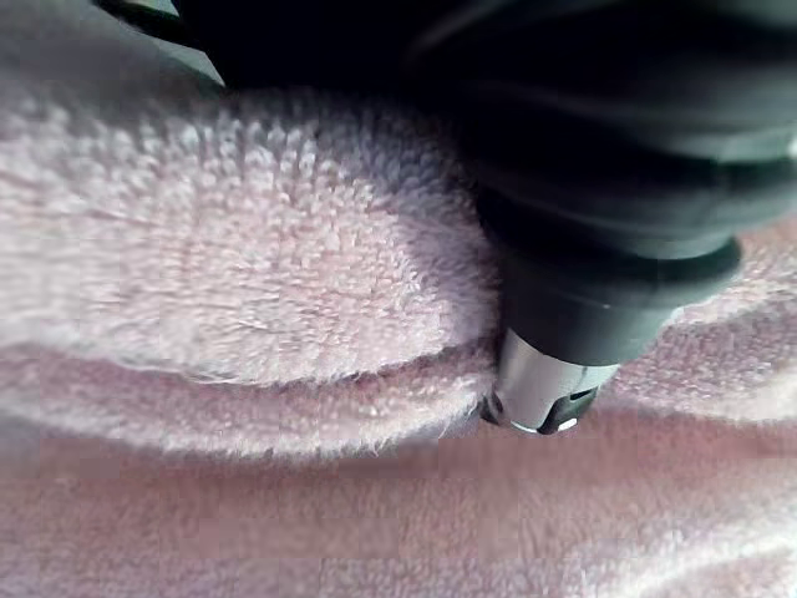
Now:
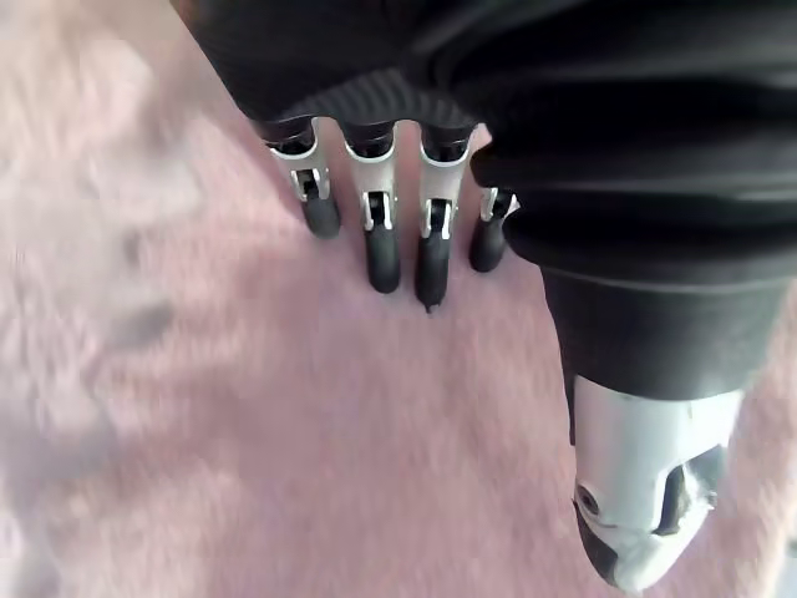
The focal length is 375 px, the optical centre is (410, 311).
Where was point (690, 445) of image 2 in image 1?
moved
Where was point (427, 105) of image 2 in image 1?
on the gripper
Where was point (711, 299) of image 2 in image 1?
moved
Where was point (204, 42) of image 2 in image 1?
on the gripper
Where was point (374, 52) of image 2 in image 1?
on the gripper
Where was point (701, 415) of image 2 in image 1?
moved
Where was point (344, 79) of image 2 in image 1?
on the gripper
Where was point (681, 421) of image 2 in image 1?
moved
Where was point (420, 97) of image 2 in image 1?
on the gripper
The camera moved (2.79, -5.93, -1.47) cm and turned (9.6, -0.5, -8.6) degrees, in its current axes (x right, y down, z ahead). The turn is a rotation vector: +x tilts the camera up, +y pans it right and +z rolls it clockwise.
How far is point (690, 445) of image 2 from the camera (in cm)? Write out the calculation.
Match in image 1: it moved, so can't triangulate
Estimated depth ≈ 6.3 cm
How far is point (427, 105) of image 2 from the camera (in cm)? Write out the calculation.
Match in image 1: it moves with the camera, so can't triangulate
Estimated depth ≈ 8.1 cm
